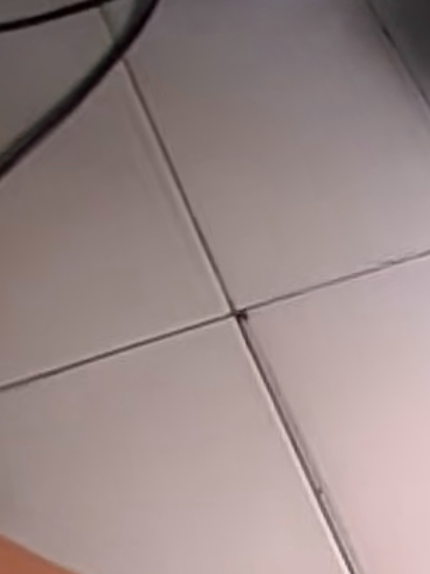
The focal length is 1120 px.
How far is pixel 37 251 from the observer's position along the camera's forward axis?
0.748 m

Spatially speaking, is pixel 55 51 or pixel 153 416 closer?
pixel 153 416

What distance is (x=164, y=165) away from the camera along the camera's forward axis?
781 millimetres

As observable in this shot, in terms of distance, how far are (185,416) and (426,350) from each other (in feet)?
0.545

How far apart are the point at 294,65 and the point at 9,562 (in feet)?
1.587

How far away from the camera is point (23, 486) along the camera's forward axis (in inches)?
26.49

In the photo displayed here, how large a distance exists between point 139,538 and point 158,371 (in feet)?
0.357

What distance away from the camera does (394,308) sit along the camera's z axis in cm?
74.8

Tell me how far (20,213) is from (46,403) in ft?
0.450

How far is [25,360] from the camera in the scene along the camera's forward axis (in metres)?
0.710

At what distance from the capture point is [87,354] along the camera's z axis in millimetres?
717

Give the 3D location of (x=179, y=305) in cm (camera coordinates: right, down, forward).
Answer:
(-2.3, 1.3, 73.3)

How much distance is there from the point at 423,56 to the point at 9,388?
0.413m

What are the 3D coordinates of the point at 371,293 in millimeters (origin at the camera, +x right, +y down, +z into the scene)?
(106, 4, 752)

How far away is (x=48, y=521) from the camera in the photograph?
66.0 cm

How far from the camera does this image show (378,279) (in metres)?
0.755

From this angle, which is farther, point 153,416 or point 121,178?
point 121,178

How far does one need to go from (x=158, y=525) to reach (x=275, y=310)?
0.535ft

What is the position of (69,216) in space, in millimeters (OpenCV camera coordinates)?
(-97, -47, 759)

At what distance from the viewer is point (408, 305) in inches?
29.51
